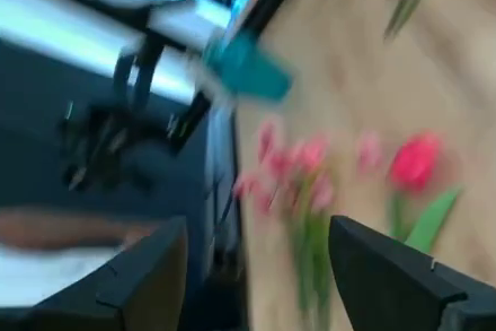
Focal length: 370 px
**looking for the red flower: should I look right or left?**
Right.

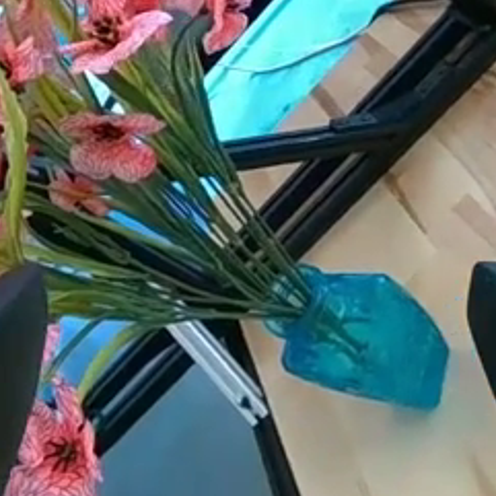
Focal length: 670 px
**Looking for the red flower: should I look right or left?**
Left.

